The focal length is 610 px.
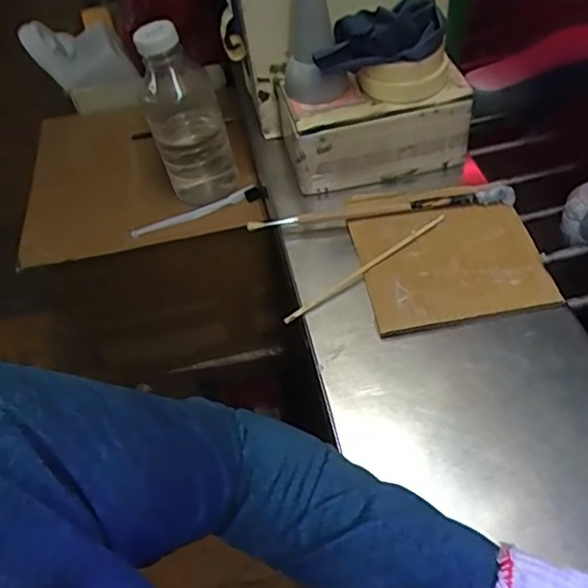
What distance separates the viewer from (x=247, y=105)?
2.809ft

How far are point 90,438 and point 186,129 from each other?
0.60 metres

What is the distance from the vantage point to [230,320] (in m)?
0.95

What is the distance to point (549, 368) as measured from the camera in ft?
1.68

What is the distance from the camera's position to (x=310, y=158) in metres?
0.64

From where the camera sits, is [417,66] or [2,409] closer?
[2,409]

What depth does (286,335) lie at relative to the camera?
0.98 m

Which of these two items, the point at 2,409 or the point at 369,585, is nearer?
the point at 2,409

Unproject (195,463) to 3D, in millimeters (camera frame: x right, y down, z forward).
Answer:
(-48, 82, 293)

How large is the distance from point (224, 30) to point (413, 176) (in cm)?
27.8

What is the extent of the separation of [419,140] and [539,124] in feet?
0.85

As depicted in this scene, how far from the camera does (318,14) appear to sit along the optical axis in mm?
651

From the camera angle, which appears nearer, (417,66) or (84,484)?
(84,484)

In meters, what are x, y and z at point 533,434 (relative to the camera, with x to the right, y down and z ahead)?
(0.188, 0.110, 0.476)

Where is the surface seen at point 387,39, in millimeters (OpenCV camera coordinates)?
(92, -251, 600)

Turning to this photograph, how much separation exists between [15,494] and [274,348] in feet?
2.70

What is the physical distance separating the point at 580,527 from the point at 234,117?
2.289ft

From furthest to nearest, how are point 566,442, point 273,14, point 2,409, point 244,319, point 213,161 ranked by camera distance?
point 244,319
point 213,161
point 273,14
point 566,442
point 2,409

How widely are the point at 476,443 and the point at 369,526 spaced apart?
19.7 centimetres

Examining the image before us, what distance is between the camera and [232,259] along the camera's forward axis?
83.4 centimetres

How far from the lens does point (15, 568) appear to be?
0.567ft

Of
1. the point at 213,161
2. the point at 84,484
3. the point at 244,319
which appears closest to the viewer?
the point at 84,484

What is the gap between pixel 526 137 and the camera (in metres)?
0.79
